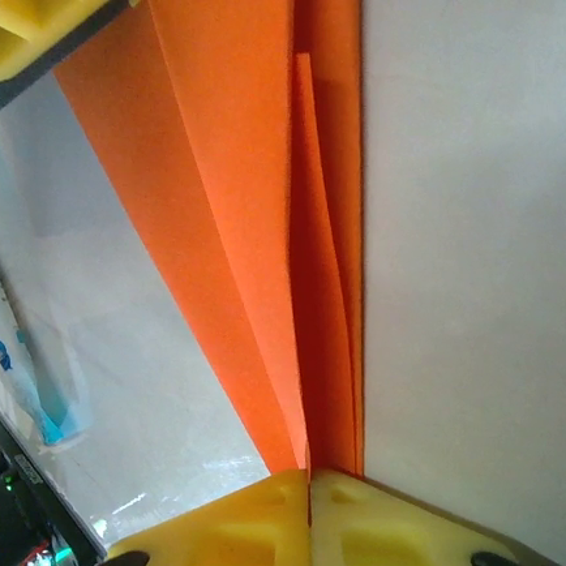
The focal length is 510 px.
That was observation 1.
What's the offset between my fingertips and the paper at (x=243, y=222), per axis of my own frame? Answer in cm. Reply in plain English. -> The fingertips will meet the paper at (x=243, y=222) after a gripper-frame move of 1.1 cm to the left, 4.8 cm up and 1.1 cm forward.
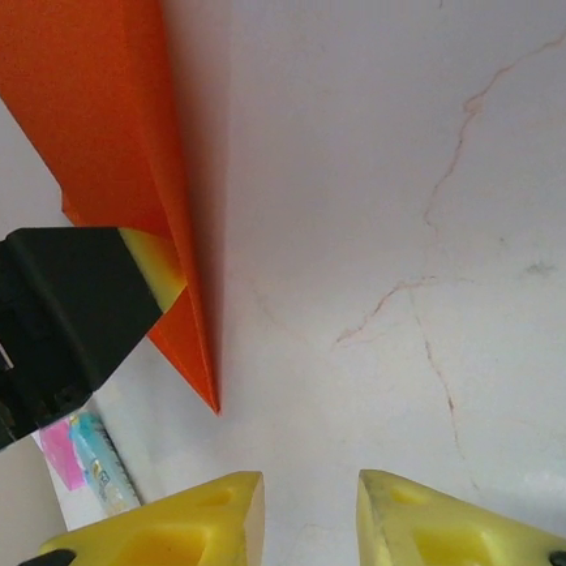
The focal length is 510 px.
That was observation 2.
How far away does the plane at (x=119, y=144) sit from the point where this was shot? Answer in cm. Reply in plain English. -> In camera coordinates, the plane at (x=119, y=144) has a depth of 21.8 cm.
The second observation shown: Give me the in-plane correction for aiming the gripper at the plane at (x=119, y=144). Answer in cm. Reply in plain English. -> Pointing the fingers straight at the plane at (x=119, y=144) calls for a shift of 8.2 cm to the left and 3.9 cm up.
